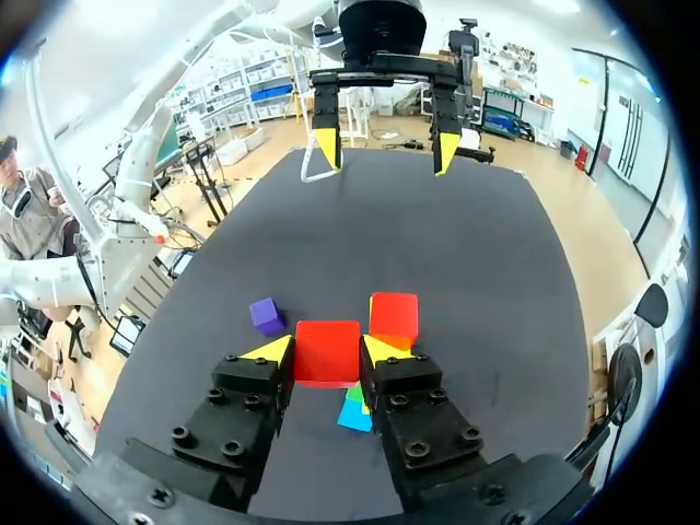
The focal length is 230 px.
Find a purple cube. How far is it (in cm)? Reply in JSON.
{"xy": [266, 316], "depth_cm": 24.6}
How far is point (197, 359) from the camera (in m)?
0.242
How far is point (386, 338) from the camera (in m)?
0.132
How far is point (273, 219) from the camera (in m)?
0.413
